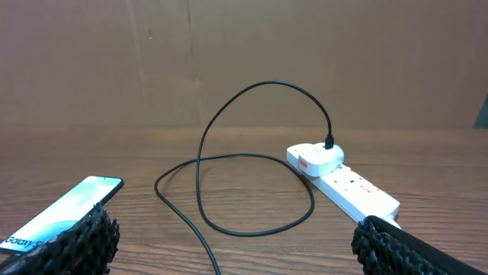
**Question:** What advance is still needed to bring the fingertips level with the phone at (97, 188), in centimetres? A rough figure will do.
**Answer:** 26 centimetres from the fingertips.

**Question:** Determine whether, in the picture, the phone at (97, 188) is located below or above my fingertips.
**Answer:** The phone at (97, 188) appears above the fingertips in the picture.

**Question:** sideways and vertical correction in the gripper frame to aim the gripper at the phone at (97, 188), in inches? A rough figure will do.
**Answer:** To center the phone at (97, 188) on the tool axis, the gripper moves 10 inches to the left and 7 inches down.

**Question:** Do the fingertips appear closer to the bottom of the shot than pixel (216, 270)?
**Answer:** No.

